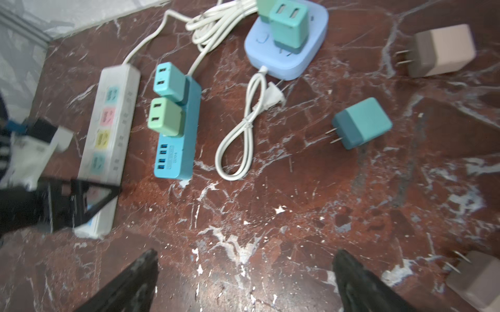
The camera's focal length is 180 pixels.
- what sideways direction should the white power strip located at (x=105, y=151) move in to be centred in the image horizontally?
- Right.
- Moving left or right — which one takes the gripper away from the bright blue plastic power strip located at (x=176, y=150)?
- Right.
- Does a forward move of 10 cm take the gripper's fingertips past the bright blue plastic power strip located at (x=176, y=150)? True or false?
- False.
